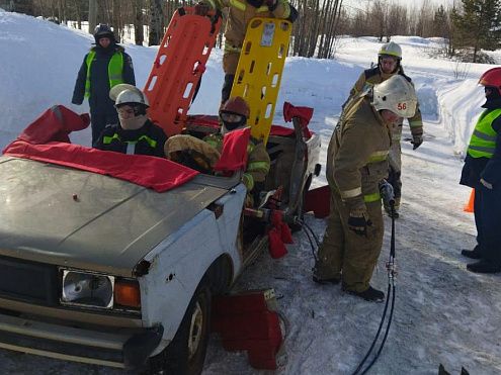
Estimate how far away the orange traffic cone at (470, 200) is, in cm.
655.3
